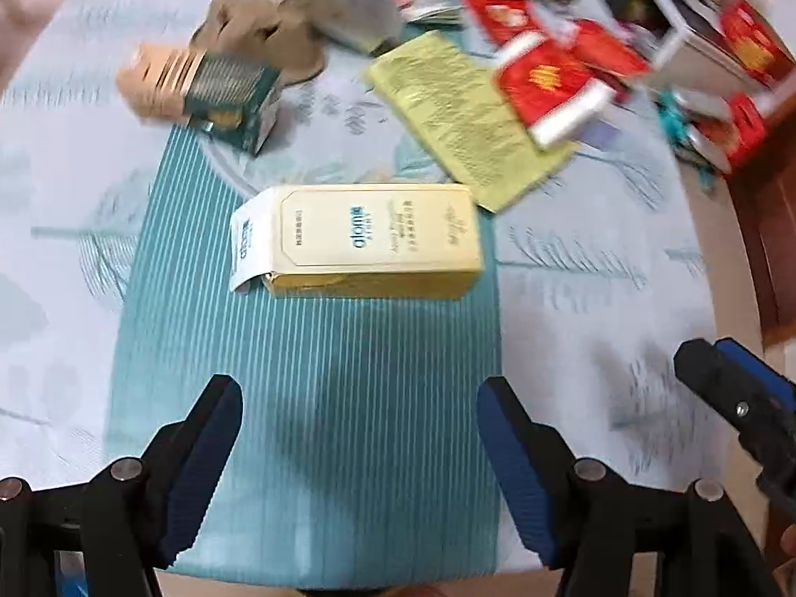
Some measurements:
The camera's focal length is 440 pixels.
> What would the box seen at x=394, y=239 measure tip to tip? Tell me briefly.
Looks like 140 millimeters.
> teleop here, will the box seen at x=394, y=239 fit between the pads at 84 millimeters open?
yes
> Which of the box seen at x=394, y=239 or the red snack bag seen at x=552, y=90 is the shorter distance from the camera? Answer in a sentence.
The box is nearer the lens.
